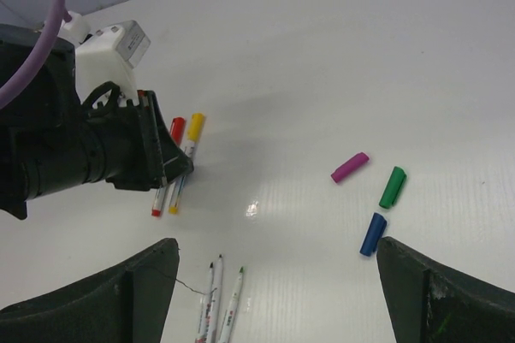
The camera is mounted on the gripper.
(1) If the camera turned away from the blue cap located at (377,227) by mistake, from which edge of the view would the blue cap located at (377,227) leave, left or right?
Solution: right
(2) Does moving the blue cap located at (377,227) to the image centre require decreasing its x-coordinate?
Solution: yes
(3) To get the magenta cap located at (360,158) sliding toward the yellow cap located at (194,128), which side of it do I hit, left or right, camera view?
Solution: right
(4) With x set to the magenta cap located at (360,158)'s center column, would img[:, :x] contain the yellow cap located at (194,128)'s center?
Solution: yes
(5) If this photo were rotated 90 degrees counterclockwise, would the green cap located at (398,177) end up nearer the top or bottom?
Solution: top
